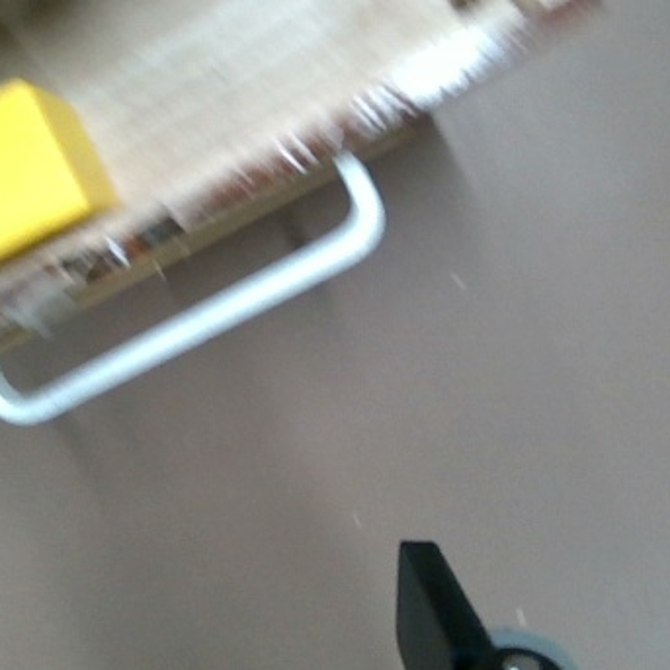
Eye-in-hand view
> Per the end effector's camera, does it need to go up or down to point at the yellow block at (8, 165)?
up
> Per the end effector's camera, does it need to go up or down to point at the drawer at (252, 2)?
up
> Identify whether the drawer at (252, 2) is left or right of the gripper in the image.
right
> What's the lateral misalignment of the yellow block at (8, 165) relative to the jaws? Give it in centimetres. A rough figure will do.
left 7 centimeters
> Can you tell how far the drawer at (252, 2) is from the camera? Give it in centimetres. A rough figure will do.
29 centimeters
